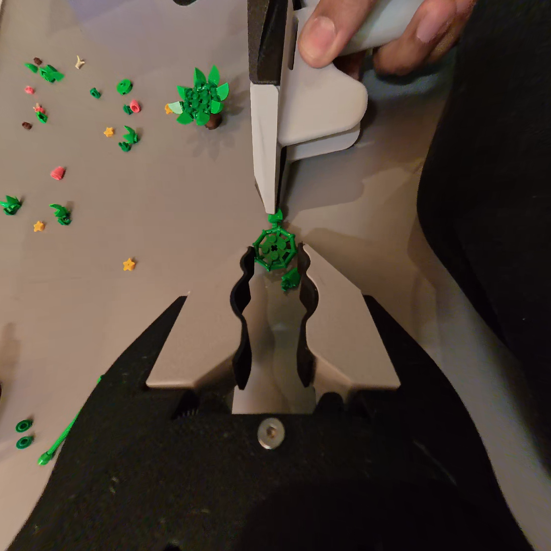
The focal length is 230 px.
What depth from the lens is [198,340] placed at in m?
0.076

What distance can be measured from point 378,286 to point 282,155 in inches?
4.07

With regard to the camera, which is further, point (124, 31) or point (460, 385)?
point (124, 31)

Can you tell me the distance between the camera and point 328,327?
0.267 feet

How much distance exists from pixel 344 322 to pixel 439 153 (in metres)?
0.086

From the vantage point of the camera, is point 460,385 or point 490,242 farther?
point 460,385

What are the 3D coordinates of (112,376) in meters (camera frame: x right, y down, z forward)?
(-0.046, 0.029, 0.065)

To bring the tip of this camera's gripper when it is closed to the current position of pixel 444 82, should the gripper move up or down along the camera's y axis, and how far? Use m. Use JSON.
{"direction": "up", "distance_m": 0.115}

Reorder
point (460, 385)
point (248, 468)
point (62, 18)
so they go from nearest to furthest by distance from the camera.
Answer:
1. point (248, 468)
2. point (460, 385)
3. point (62, 18)

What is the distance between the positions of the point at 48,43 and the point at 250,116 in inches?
12.52

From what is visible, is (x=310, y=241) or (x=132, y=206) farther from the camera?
(x=132, y=206)

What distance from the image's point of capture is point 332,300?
0.308 feet

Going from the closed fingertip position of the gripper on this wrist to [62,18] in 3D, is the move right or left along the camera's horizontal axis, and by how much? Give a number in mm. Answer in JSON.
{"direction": "left", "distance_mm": 268}

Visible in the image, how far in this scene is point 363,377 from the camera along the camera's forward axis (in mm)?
66

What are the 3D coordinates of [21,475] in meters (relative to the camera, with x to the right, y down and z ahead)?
(-0.178, 0.141, 0.162)

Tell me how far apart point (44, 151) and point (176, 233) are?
0.647ft

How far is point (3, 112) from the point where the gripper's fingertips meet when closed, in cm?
38.9

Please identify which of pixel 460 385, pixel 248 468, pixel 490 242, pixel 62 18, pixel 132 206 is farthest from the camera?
pixel 62 18

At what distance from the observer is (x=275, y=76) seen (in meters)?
0.112

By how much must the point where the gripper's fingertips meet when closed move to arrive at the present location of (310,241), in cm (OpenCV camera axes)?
(2.3, -0.8, 0.1)

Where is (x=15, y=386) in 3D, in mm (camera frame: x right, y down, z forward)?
(-203, 87, 181)

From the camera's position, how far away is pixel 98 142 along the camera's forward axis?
0.223 m

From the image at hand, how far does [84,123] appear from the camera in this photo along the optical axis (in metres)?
0.235

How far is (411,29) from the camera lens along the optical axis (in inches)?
4.54

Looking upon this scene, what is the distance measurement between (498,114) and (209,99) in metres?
0.177

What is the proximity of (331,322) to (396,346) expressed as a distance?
2.2 centimetres

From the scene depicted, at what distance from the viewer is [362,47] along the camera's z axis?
4.93 inches
